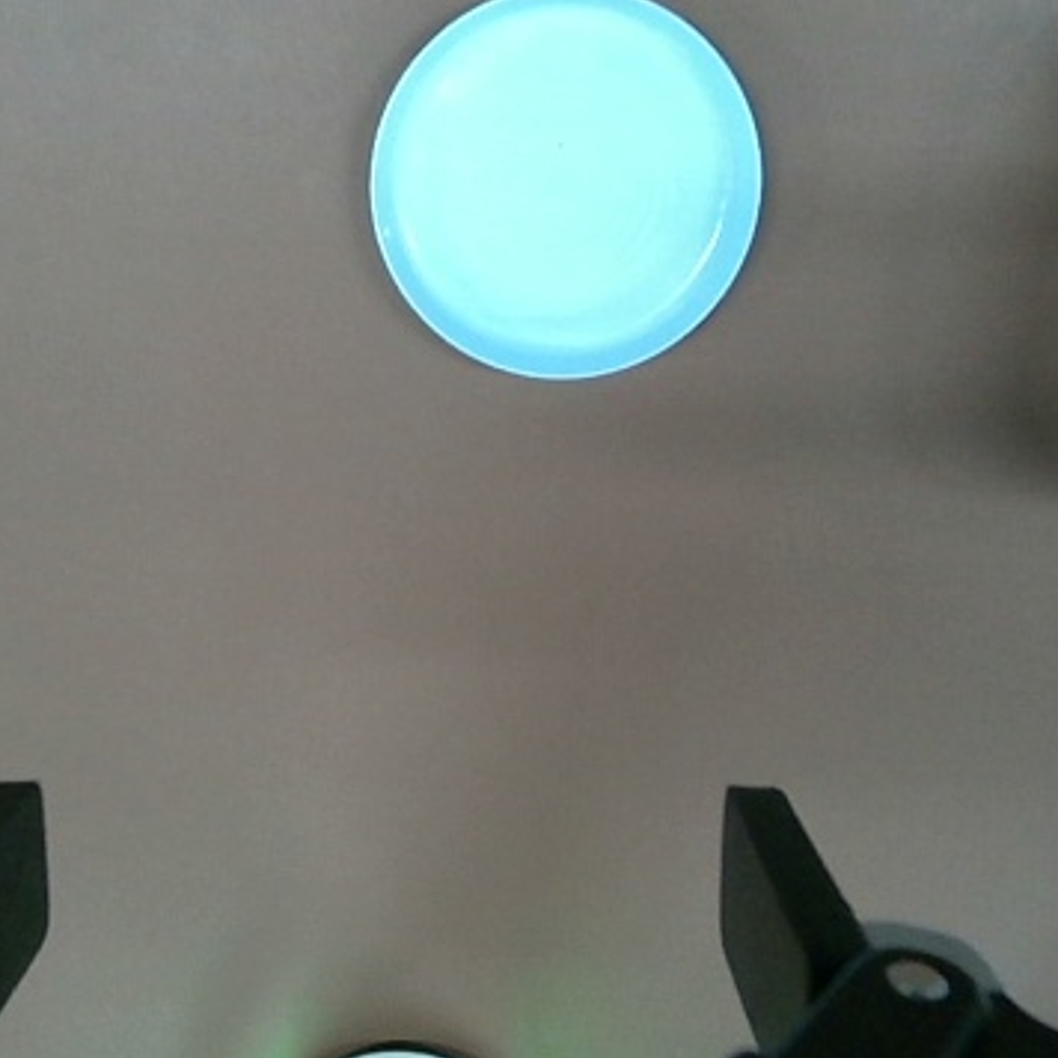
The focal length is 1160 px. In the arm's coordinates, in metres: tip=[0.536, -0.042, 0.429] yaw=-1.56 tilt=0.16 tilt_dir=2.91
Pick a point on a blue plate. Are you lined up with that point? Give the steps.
Blue plate: pixel (569, 153)
Spot straight below the gripper: (466, 339)
Gap right in the picture ≈ 0.051 m
Gap up in the picture ≈ 0.089 m
Picture right, in the arm's axes = (cos(yaw), sin(yaw)) = (cos(-1.56), sin(-1.56)) = (0.011, -1.000)
Picture up, in the arm's axes = (-sin(yaw), cos(yaw)) = (1.000, 0.011)
Move = gap right × picture right + gap up × picture up = 0.051 × (0.011, -1.000) + 0.089 × (1.000, 0.011) = (0.090, -0.050) m
New position = tip + move = (0.536, -0.042) + (0.090, -0.050) = (0.626, -0.092) m
Length of the move = √(0.090² + (-0.050)²) = 0.103 m
Lined up (within 0.02 m)? 0.103 ≥ 0.02, so no
